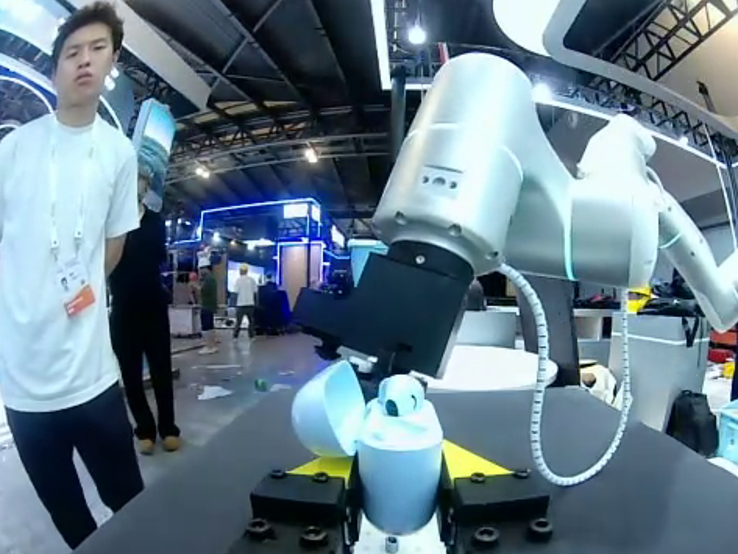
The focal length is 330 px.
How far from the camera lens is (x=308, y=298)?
0.213 metres

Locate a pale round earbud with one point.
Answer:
(400, 397)

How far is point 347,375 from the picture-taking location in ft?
0.345

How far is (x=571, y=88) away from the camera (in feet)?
8.921

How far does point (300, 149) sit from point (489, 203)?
21.394 feet

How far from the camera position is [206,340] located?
461.1 cm

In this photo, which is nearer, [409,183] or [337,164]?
[409,183]

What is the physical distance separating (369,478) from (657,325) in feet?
6.915

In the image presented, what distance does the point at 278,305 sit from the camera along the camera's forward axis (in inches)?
220.64

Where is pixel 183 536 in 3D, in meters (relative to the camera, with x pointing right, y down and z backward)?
(-0.163, 0.203, -0.175)

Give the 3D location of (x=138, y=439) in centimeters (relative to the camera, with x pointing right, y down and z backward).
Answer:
(-147.9, 93.1, -148.6)

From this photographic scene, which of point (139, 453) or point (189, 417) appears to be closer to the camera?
point (139, 453)

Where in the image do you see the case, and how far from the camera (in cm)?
(397, 465), 8.2 cm

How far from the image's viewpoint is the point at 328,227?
6362 mm

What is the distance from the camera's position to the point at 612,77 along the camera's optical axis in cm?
187.8

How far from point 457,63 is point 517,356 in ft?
3.558

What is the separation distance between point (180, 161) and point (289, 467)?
22.517 ft

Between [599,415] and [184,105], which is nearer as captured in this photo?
[599,415]

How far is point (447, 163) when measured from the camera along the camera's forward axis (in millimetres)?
196
